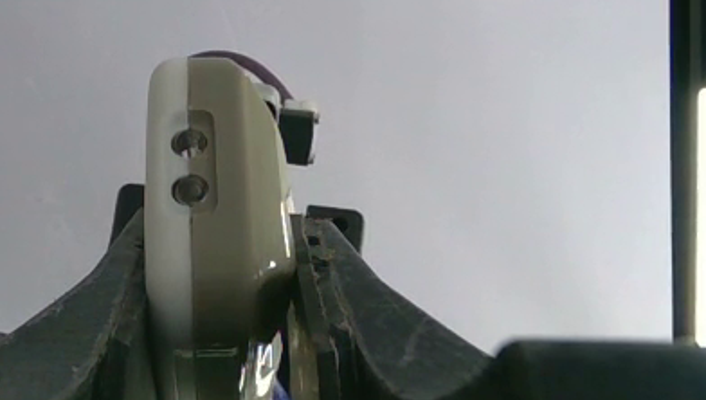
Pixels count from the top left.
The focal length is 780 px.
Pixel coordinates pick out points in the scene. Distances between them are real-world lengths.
If I drew a straight line from the spot at pixel (602,240) to the spot at pixel (26,391), how long would it be? Round it.
about 102 cm

i need the depth for the spot at pixel (602,240)
Round it.
about 103 cm

What is the Euclidean distance between the spot at pixel (105,94) and the spot at pixel (510,118)? Round it.
about 49 cm

